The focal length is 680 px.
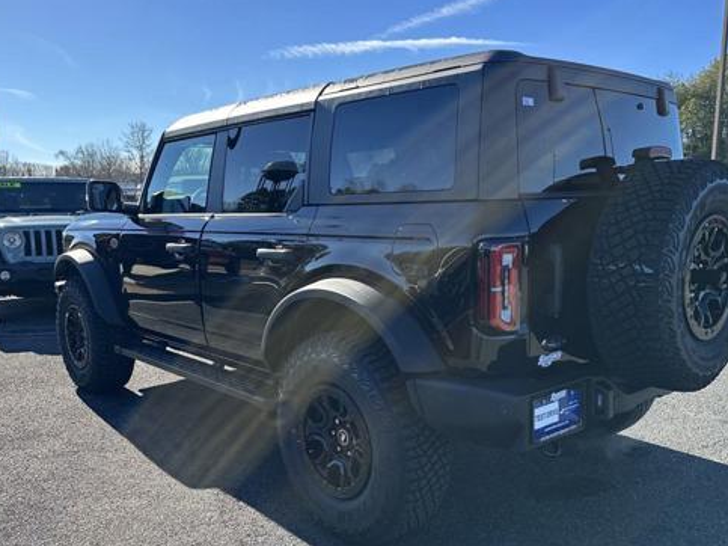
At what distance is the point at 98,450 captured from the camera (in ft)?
13.4

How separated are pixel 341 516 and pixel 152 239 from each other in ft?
7.85

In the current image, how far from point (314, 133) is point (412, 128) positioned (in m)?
0.67

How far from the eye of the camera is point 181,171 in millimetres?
4548

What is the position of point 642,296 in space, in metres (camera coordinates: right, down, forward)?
(1.02, 0.09, 2.49)

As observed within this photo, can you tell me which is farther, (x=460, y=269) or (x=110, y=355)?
(x=110, y=355)

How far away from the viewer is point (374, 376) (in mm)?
2785

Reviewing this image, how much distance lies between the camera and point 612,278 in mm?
2544

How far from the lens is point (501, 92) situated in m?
2.70

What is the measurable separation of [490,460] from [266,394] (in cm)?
137

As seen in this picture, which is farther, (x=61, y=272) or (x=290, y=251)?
(x=61, y=272)

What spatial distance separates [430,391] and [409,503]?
1.60ft

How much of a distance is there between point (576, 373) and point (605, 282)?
407mm

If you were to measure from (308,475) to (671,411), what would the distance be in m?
2.84

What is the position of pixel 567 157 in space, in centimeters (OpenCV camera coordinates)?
(86, -49, 291)

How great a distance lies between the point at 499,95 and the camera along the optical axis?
2.70 meters

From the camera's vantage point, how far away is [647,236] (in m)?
2.50

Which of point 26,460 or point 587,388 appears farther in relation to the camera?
point 26,460

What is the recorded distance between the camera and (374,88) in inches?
124

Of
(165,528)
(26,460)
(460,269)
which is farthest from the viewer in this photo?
(26,460)

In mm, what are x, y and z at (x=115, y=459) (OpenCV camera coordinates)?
(-1449, 1084, 3938)

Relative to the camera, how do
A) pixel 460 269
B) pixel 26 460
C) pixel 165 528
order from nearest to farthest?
pixel 460 269
pixel 165 528
pixel 26 460

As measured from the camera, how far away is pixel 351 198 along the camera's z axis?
315 cm
